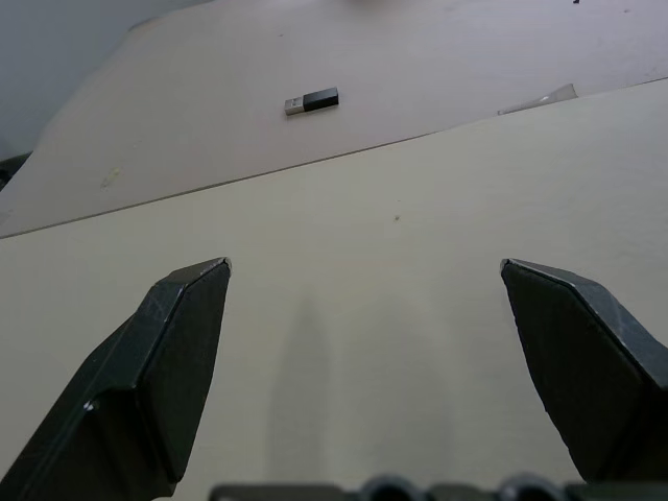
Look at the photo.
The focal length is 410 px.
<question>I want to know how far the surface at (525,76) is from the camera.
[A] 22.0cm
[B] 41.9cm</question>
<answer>A</answer>
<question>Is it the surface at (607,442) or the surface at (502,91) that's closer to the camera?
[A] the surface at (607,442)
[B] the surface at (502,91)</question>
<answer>A</answer>
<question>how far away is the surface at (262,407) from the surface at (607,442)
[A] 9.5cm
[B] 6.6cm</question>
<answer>A</answer>
